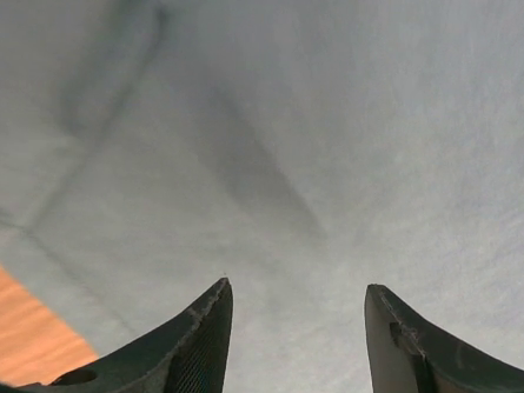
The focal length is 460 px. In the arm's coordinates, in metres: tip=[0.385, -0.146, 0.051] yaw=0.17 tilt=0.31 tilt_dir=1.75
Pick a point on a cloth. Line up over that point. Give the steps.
Cloth: at (448, 125)
Spot straight below the gripper: (302, 231)
Gap right in the picture: about 0.049 m
Gap up in the picture: about 0.043 m
Picture right, in the arm's axes = (cos(yaw), sin(yaw)) = (cos(0.17), sin(0.17)) = (0.986, 0.169)
Picture up, in the arm's axes = (-sin(yaw), cos(yaw)) = (-0.169, 0.986)
Move = gap right * picture right + gap up * picture up = 0.049 * (0.986, 0.169) + 0.043 * (-0.169, 0.986) = (0.041, 0.051) m
New position = tip + move = (0.385, -0.146) + (0.041, 0.051) = (0.426, -0.095) m
Distance to move = sqrt(0.041^2 + 0.051^2) = 0.065 m
Already lined up (within 0.02 m)? 0.065 >= 0.02, so no
